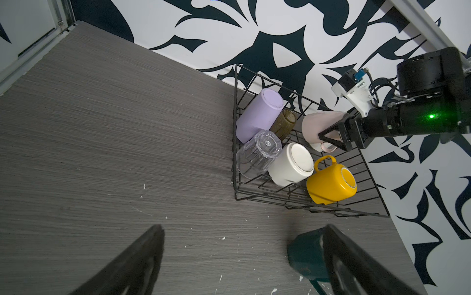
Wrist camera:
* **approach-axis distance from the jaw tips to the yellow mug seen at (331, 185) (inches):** 9.9
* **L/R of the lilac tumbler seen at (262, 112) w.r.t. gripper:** right
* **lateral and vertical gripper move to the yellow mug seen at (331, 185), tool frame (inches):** 8.9 to the right and 7.3 down
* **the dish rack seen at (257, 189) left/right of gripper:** right
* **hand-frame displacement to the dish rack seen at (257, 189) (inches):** 1.8 to the right, 8.0 down and 10.2 forward
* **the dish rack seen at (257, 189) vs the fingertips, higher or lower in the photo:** higher
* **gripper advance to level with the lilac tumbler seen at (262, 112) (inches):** 11.5
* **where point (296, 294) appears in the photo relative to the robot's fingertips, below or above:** below
